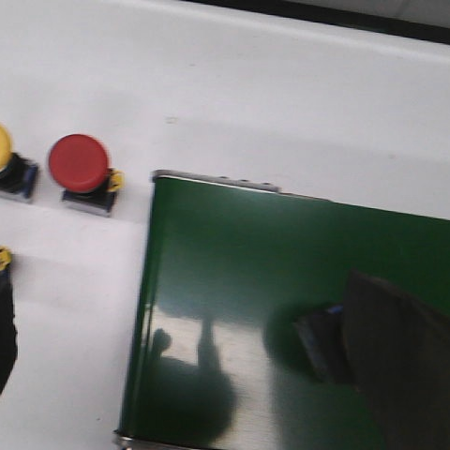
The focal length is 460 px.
### If the robot was trying to centre the red button at pixel column 79, row 161, did its aim overshoot to the left?
Options: yes | no
no

### If you covered the half of the photo that doesn't show the red button at pixel column 79, row 161, which half would stay visible, right or left?
Options: right | left
left

